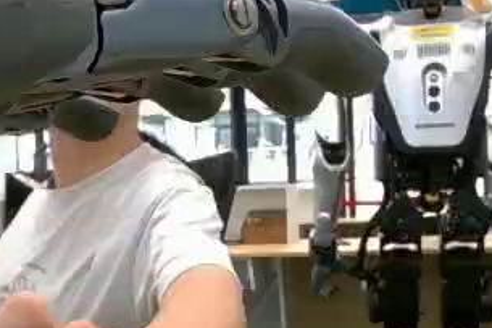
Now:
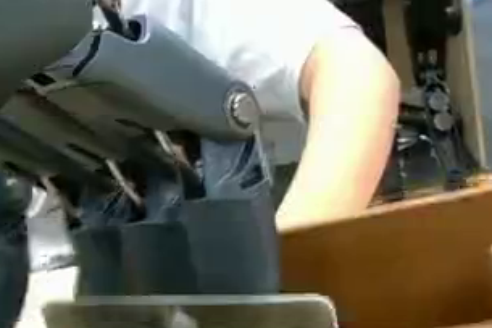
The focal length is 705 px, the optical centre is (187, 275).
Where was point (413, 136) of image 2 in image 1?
out of view
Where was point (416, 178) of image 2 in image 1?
out of view
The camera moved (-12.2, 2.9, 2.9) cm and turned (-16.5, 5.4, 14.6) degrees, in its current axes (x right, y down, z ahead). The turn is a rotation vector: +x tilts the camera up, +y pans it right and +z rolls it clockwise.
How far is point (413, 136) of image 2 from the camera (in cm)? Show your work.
In image 1: out of view, so can't triangulate
Depth ≈ 178.9 cm
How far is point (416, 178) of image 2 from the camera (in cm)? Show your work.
In image 1: out of view, so can't triangulate
Depth ≈ 177.3 cm
